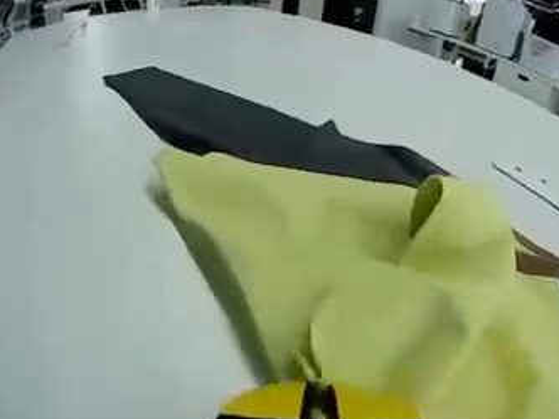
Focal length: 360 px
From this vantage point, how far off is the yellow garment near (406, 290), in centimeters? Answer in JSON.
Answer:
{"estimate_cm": 14.0}
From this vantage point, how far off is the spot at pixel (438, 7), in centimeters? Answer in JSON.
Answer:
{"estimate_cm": 208.2}
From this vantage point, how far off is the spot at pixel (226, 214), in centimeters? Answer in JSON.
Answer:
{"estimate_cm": 19.8}
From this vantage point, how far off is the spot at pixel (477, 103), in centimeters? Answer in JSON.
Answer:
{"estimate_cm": 53.7}
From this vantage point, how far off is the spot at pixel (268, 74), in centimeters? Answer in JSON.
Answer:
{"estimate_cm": 48.5}
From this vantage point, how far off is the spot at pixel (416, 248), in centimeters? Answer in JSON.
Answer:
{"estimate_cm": 15.9}
